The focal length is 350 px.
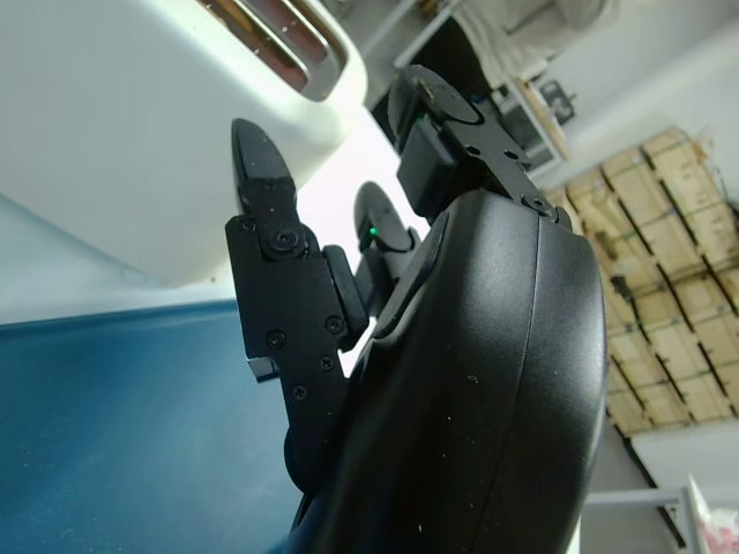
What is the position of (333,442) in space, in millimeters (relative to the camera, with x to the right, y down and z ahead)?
(-5, 32, 65)

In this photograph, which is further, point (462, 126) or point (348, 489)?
point (462, 126)

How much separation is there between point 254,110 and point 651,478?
13.704ft

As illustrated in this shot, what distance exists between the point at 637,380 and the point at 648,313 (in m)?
0.58

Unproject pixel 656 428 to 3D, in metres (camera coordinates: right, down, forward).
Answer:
(2.447, 1.289, 2.821)

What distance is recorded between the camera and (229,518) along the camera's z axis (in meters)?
0.20

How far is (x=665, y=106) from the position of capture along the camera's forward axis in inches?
103.91

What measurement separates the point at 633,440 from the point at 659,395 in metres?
0.49

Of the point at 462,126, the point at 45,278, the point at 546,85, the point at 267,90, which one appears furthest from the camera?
the point at 546,85

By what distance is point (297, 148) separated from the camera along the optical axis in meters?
0.14

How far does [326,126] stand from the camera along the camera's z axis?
147 millimetres

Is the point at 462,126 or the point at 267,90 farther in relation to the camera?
the point at 267,90

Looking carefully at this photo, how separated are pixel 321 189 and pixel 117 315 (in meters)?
0.25

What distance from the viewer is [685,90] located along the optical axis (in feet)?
8.43

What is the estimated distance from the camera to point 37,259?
0.603 ft

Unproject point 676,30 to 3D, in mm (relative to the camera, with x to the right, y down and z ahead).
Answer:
(2487, -1904, 2622)

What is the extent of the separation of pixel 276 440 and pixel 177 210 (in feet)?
0.53

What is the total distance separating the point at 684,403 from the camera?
2.66m

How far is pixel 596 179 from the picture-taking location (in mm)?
2723

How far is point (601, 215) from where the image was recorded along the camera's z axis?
9.029 ft

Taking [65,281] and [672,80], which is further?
[672,80]

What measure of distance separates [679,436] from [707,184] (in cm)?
198.4

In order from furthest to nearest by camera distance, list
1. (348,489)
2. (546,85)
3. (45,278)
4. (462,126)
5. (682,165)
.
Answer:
(546,85), (682,165), (45,278), (462,126), (348,489)
